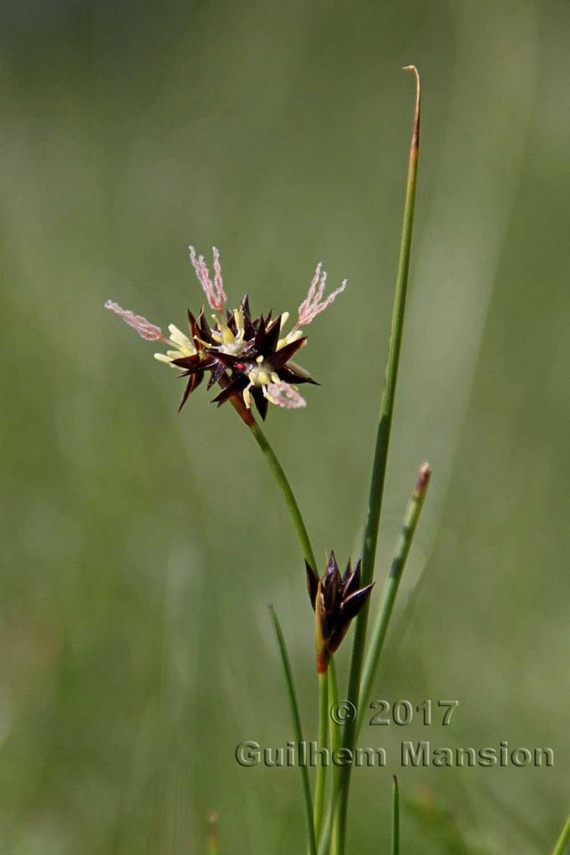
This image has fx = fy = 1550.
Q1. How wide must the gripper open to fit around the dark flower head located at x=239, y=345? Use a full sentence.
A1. The dark flower head located at x=239, y=345 has a width of 1.1cm.

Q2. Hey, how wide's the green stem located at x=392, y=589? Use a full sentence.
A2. In reality, the green stem located at x=392, y=589 is 0.1cm wide.

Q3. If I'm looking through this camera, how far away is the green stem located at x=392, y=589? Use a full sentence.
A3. Looking through the camera, the green stem located at x=392, y=589 is about 11.7cm away.

